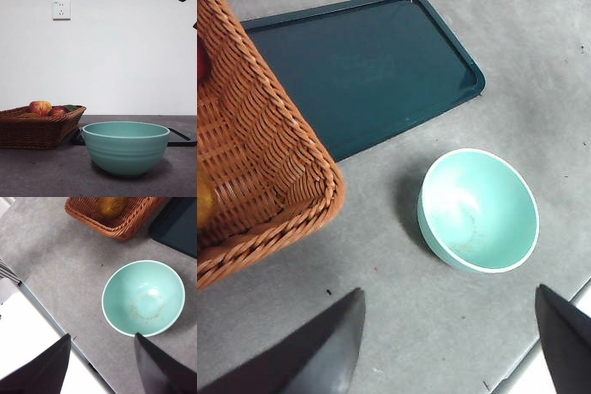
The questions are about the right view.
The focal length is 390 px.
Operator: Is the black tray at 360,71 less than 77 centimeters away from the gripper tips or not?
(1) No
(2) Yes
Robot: 2
